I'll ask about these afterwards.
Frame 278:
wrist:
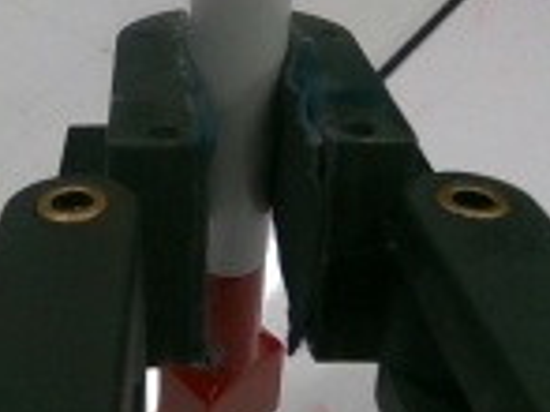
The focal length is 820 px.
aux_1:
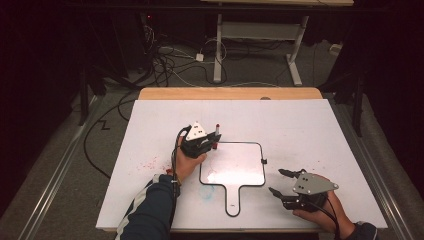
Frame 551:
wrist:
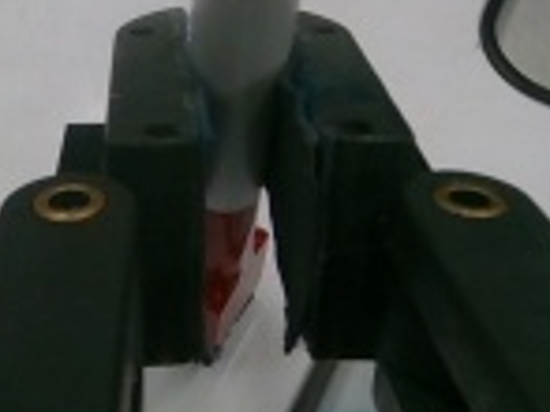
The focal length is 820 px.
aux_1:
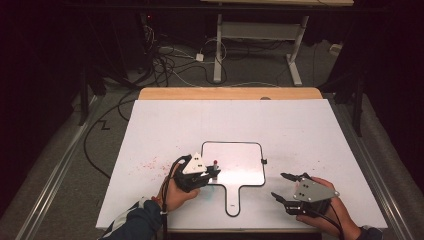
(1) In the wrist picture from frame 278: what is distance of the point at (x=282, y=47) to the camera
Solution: 3.8 in.
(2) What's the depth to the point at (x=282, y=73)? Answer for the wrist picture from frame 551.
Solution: 3.9 in.
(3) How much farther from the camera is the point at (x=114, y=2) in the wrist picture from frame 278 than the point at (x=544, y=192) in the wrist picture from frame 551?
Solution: 2.4 in.
